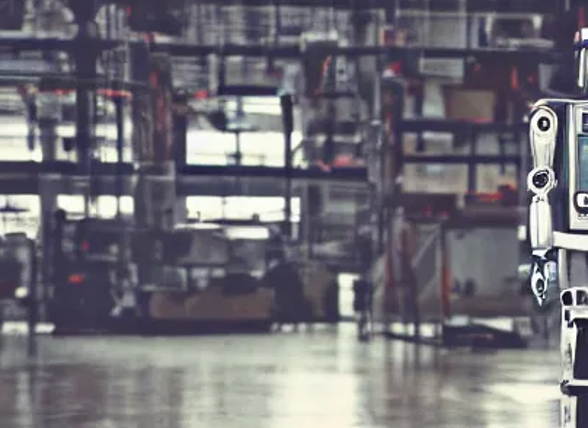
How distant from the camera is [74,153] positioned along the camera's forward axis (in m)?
18.1

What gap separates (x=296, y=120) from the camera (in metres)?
18.2

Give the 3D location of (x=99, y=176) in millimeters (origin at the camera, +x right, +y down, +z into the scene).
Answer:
(-2924, -560, 17944)

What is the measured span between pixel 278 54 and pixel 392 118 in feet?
6.44

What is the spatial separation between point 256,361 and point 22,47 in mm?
6966

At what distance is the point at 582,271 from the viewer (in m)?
5.69

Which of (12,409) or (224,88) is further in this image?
(224,88)

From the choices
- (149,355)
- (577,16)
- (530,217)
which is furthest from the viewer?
(577,16)

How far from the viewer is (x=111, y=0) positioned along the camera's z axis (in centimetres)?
1762

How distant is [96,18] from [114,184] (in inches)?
97.9

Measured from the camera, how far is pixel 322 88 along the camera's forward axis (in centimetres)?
1791

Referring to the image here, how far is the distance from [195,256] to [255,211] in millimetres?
1141

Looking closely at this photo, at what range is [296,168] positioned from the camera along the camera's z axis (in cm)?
1816

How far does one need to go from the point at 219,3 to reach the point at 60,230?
4.19m

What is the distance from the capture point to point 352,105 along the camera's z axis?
17.9 meters

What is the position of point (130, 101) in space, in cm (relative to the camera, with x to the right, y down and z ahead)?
(-245, -169, 1782)

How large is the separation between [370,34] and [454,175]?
245cm

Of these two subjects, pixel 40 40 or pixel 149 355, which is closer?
pixel 149 355

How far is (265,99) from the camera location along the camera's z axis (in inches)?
713

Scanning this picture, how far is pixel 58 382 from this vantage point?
10754 millimetres

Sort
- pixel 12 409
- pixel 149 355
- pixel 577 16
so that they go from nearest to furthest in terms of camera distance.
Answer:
pixel 12 409 → pixel 149 355 → pixel 577 16

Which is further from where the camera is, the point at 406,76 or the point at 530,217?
the point at 406,76

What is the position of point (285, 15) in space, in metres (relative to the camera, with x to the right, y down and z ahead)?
(-0.12, -3.08, 18.27)
